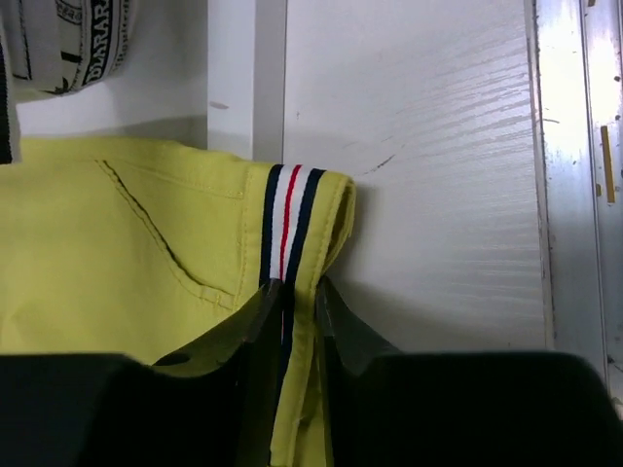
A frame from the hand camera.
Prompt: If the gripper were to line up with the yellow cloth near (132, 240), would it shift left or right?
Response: left

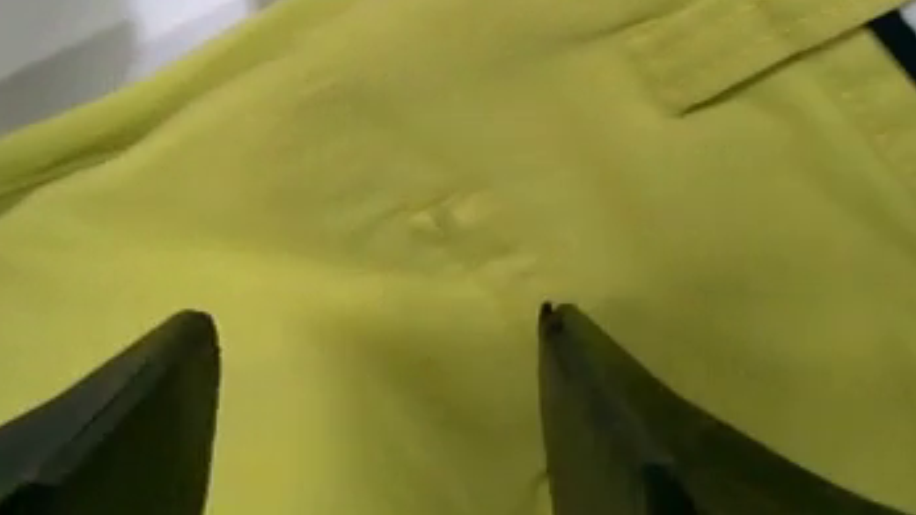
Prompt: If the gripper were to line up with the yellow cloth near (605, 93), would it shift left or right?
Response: right

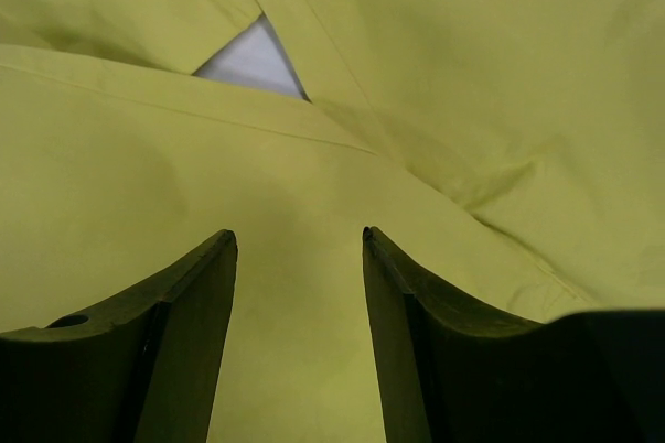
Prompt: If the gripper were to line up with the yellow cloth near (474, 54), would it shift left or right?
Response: right

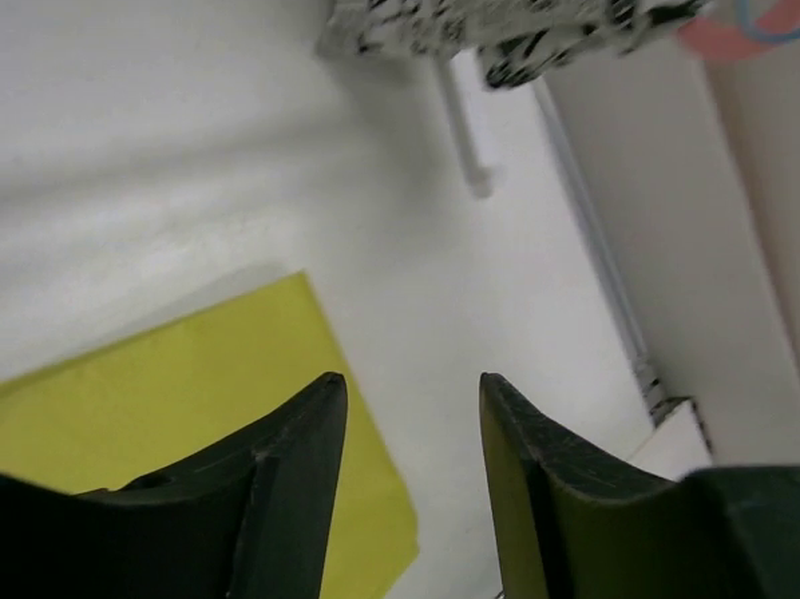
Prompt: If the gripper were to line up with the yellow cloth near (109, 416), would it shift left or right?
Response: left

